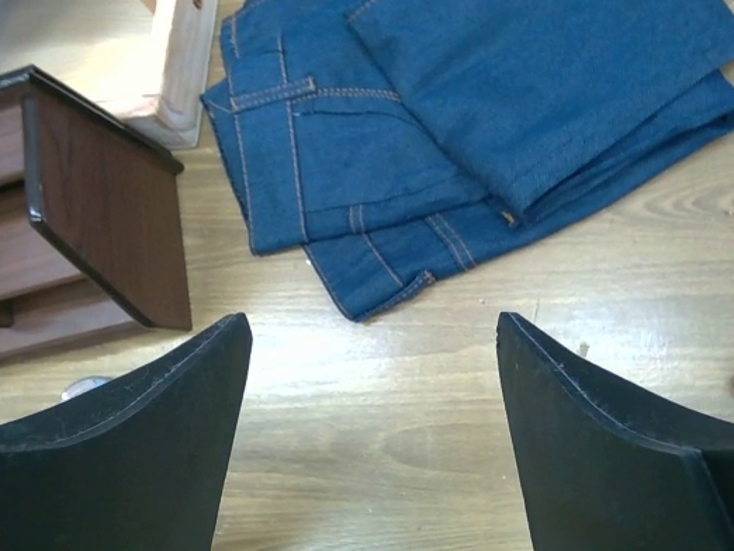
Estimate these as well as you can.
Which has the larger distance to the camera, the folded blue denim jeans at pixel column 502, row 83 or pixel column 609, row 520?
the folded blue denim jeans at pixel column 502, row 83
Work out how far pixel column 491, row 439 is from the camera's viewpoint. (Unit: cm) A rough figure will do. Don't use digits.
thirty-three centimetres
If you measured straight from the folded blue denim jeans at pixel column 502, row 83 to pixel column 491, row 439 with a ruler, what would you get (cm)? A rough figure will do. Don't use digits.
twenty-two centimetres
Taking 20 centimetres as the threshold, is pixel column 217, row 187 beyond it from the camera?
yes
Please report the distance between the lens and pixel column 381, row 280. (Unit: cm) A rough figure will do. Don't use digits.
thirty-five centimetres
